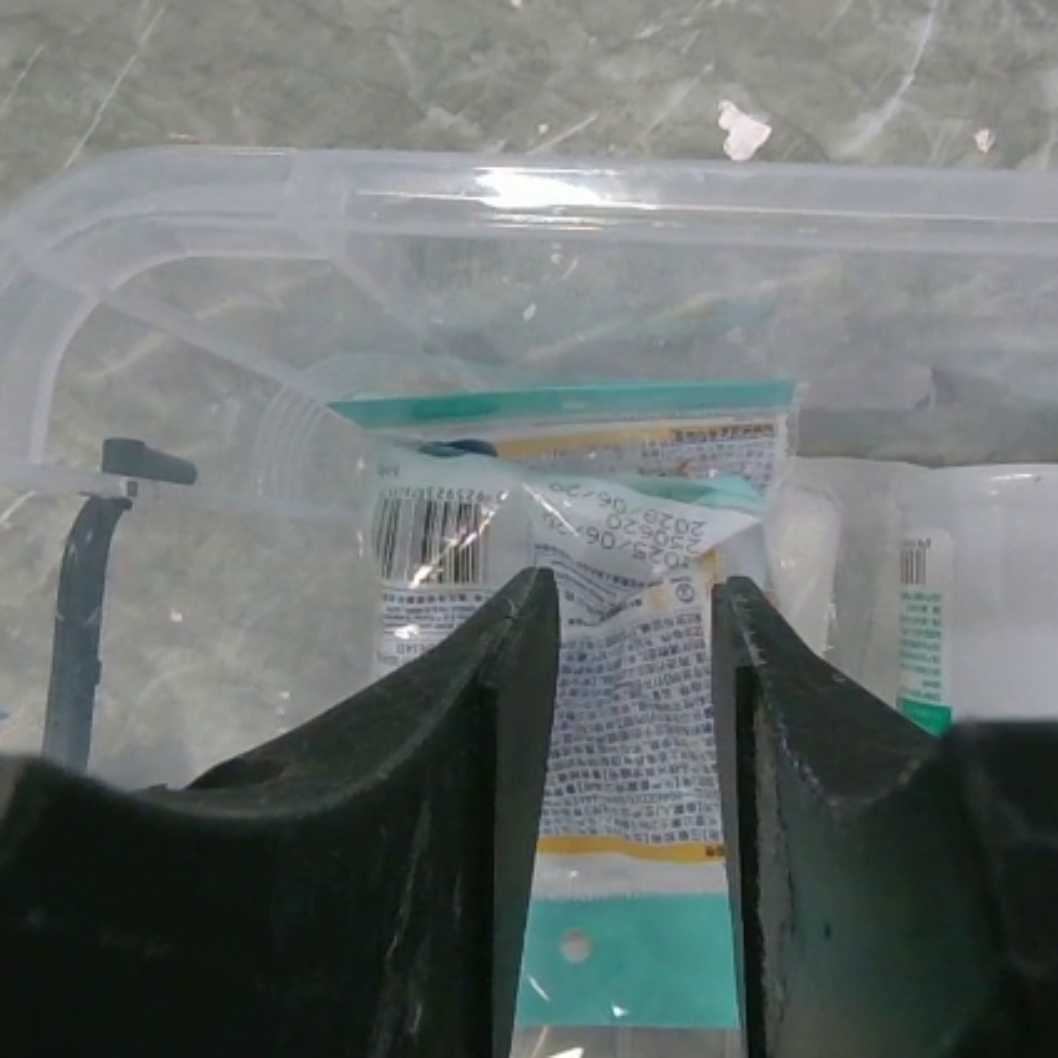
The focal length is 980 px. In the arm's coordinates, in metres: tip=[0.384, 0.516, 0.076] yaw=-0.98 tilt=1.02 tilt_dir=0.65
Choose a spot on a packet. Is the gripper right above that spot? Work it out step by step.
Packet: at (635, 490)
Spot straight below the gripper: (662, 584)
Offset right in the picture ~ -0.005 m
Offset up in the picture ~ 0.016 m
Picture right, in the arm's axes = (cos(yaw), sin(yaw)) = (cos(-0.98), sin(-0.98)) = (0.557, -0.830)
Picture up, in the arm's axes = (-sin(yaw), cos(yaw)) = (0.830, 0.557)
Move = offset right * picture right + offset up * picture up = -0.005 * (0.557, -0.830) + 0.016 * (0.830, 0.557) = (0.010, 0.013) m
Goal = tip + move = (0.384, 0.516) + (0.010, 0.013) = (0.394, 0.529) m
Distance to move = sqrt(0.010**2 + 0.013**2) = 0.016 m
Lined up (within 0.02 m)? 0.016 < 0.02, so yes
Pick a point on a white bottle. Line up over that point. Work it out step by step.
White bottle: at (1021, 560)
Spot straight below the gripper: (662, 584)
Offset right in the picture ~ 0.060 m
Offset up in the picture ~ 0.003 m
Picture right, in the arm's axes = (cos(yaw), sin(yaw)) = (cos(-0.98), sin(-0.98)) = (0.557, -0.830)
Picture up, in the arm's axes = (-sin(yaw), cos(yaw)) = (0.830, 0.557)
Move = offset right * picture right + offset up * picture up = 0.060 * (0.557, -0.830) + 0.003 * (0.830, 0.557) = (0.036, -0.048) m
Goal = tip + move = (0.384, 0.516) + (0.036, -0.048) = (0.420, 0.468) m
Distance to move = sqrt(0.036**2 + (-0.048)**2) = 0.060 m
Lined up before the move (within 0.02 m)? 0.060 >= 0.02, so no
